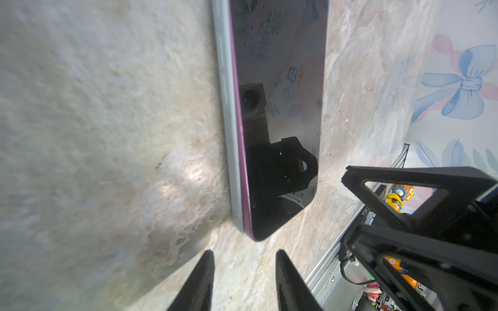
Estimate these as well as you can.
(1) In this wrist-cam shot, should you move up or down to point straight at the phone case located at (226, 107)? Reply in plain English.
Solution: In my own camera frame, to point at the phone case located at (226, 107) I have to go up.
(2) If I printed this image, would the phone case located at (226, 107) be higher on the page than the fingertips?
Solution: Yes.
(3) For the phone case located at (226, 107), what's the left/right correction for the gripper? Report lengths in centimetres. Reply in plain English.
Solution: Laterally, the phone case located at (226, 107) lies away from the gripper tips by 0.8 centimeters left.
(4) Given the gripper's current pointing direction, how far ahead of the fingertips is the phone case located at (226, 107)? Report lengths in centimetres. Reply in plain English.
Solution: The forward distance from the fingertips along the approach axis to the phone case located at (226, 107) is 2.5 centimeters.
